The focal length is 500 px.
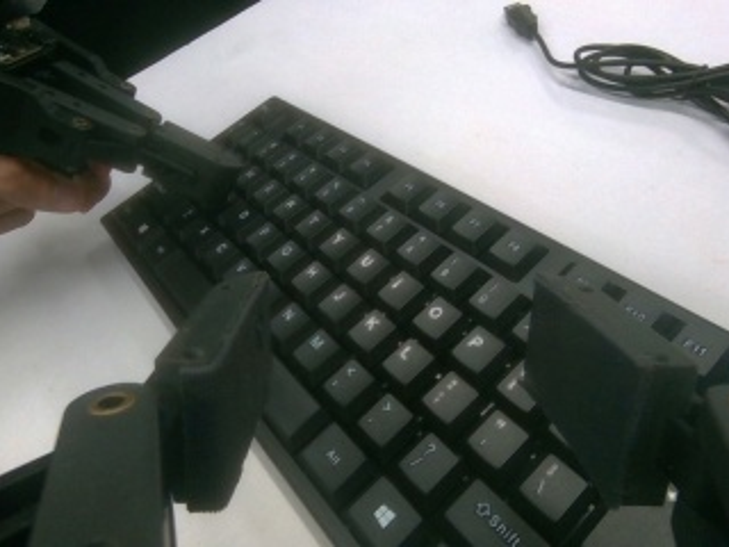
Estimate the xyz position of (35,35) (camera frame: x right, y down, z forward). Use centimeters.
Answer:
(-14.7, -10.6, 21.6)

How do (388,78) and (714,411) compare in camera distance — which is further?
(388,78)

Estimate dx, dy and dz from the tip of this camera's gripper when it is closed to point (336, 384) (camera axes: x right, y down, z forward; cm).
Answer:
(-1.6, 3.1, 5.5)

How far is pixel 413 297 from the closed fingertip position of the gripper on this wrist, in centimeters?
7.0

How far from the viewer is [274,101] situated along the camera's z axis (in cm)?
29.8

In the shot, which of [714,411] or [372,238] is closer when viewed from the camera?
[714,411]

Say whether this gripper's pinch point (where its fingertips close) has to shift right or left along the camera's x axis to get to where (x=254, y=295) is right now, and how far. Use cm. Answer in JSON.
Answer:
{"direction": "left", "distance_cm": 2.7}

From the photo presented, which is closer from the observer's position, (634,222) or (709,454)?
(709,454)

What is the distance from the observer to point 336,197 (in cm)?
22.7

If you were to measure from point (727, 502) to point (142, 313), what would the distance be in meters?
0.23

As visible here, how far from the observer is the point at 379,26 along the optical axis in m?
0.38

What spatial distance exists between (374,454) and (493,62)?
255mm

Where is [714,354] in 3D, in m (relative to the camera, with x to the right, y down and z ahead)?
(0.101, 0.023, 0.144)

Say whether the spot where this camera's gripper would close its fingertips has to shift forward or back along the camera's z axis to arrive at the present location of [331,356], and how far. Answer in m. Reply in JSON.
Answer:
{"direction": "forward", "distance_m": 0.063}

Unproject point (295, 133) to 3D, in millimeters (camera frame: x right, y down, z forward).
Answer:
(-38, -76, 267)

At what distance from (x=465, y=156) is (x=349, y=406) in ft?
0.50

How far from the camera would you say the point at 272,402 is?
172mm

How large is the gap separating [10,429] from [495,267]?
0.22 meters

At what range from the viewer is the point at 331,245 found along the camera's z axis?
0.685 ft

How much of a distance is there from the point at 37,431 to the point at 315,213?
0.500 ft

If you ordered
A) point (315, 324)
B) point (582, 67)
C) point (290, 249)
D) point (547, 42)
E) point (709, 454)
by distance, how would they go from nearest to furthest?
point (709, 454) < point (315, 324) < point (290, 249) < point (582, 67) < point (547, 42)

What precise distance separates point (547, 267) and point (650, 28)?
20.9 cm

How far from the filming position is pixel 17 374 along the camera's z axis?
232mm

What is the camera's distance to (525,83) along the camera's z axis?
0.945ft

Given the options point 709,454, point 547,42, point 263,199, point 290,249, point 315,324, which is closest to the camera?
point 709,454

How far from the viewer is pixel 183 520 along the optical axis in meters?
0.17

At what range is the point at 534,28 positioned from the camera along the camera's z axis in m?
0.31
